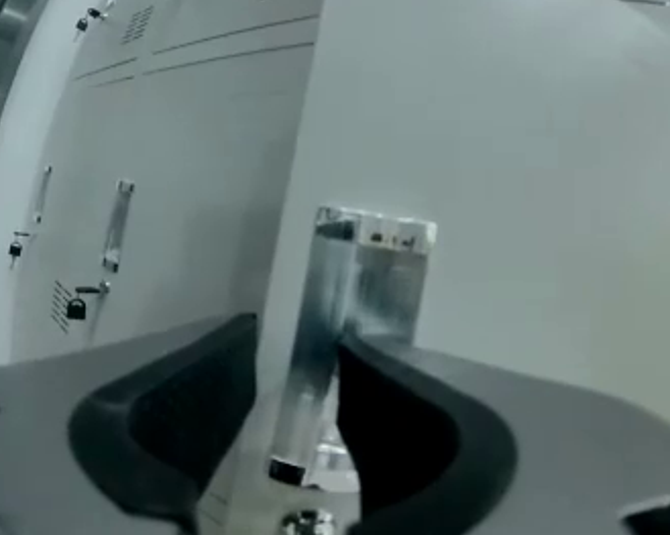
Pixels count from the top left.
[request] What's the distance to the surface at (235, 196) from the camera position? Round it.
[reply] roughly 24cm
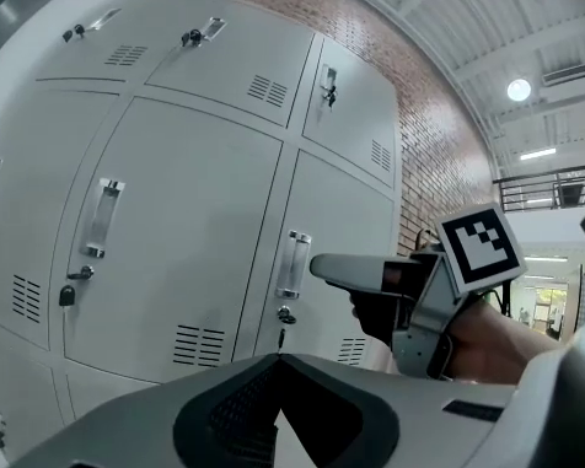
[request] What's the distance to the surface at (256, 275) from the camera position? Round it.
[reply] roughly 26cm
